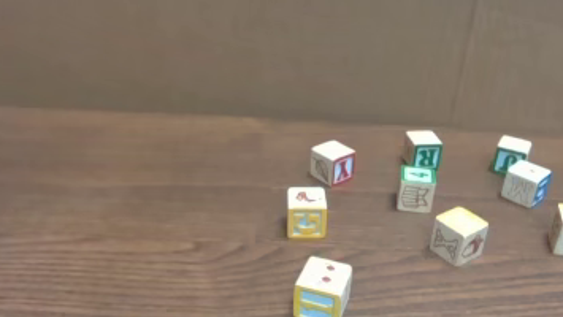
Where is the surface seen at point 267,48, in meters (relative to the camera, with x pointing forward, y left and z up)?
(0.602, 0.015, 0.125)

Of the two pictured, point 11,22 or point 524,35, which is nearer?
point 524,35

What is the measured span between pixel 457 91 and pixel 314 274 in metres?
0.366

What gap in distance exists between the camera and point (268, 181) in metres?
0.493

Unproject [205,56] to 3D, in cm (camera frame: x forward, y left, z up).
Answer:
(61.4, 8.7, 11.8)

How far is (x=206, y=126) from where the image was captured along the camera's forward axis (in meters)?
0.607

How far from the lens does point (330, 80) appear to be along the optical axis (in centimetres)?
60.9

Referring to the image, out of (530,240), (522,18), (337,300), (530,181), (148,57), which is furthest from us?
(148,57)

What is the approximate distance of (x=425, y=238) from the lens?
41.1cm

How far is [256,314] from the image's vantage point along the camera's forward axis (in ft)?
1.098

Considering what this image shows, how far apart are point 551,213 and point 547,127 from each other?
20.0cm

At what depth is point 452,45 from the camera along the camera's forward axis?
57.5 cm

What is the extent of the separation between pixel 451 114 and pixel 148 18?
36.9 cm

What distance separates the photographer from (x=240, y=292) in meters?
0.354

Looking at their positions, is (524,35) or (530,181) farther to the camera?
(524,35)

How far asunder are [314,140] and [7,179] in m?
0.304

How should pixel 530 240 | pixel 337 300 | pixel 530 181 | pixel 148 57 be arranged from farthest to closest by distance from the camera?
pixel 148 57 > pixel 530 181 > pixel 530 240 > pixel 337 300

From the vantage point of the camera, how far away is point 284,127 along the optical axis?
60.6 centimetres

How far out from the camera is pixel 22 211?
441mm

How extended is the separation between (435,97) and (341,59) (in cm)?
12.0

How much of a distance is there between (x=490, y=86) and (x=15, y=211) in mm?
505

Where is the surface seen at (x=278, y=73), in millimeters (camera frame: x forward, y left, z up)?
(614, 2, 99)
